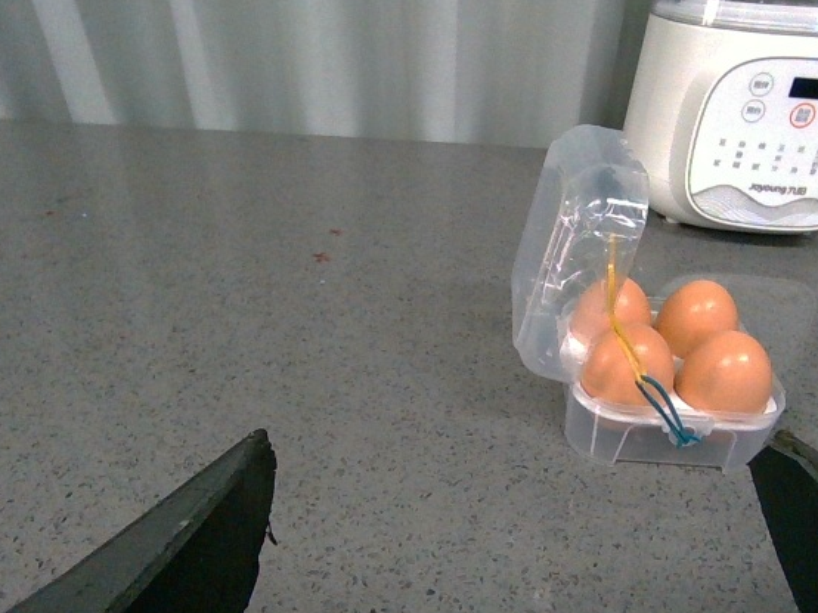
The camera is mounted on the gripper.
In the gripper's forward direction, the gap from the tips to the egg at [725, 377] measures 13.0 centimetres.
To line the gripper up with the egg at [725, 377], it needs to move 10.4 centimetres right.
